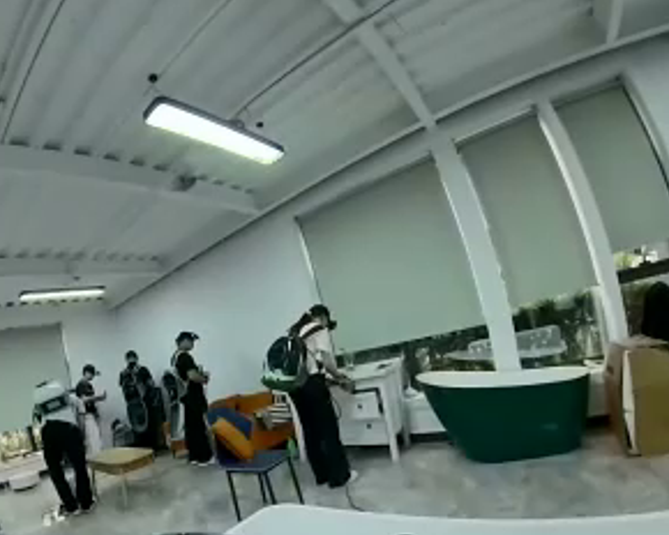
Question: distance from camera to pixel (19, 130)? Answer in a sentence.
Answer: Pixel (19, 130) sits 153.8 centimeters from the camera.

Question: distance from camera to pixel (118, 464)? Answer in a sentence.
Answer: Pixel (118, 464) sits 218.3 centimeters from the camera.

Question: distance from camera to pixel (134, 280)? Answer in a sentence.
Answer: Pixel (134, 280) sits 422.1 centimeters from the camera.

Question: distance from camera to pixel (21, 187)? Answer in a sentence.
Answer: Pixel (21, 187) sits 193.3 centimeters from the camera.

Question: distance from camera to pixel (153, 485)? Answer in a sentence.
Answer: Pixel (153, 485) sits 260.4 centimeters from the camera.

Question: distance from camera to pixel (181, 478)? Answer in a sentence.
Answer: Pixel (181, 478) sits 276.1 centimeters from the camera.

